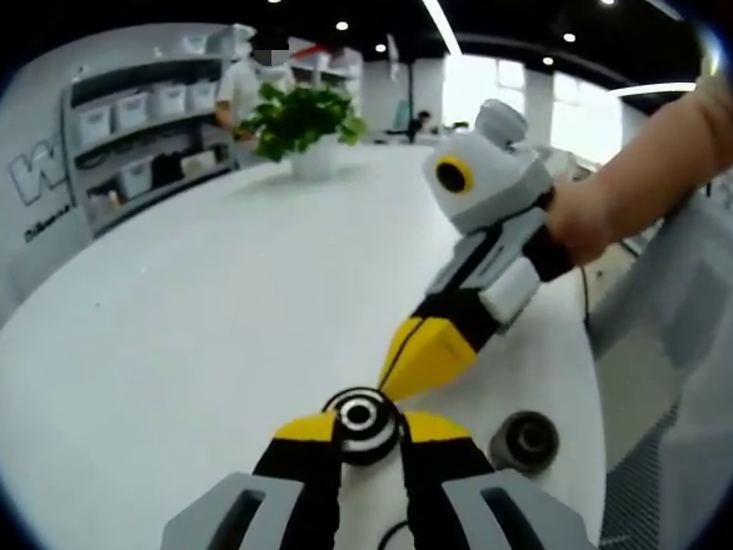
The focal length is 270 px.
**Depth reading at the spot at (367, 428) in centimetres? Just the number.**
12.1

**Depth reading at the spot at (387, 453) in centimetres? Just the number.**
11.9

**Depth reading at the spot at (533, 220) in centimetres? Just the number.**
12.2

**Depth reading at the spot at (278, 108) in centimetres? Just the number.**
56.9

**Depth reading at the spot at (517, 220) in centimetres? Just the number.**
13.9

**Depth reading at the spot at (488, 359) in centimetres? Just the number.**
18.0

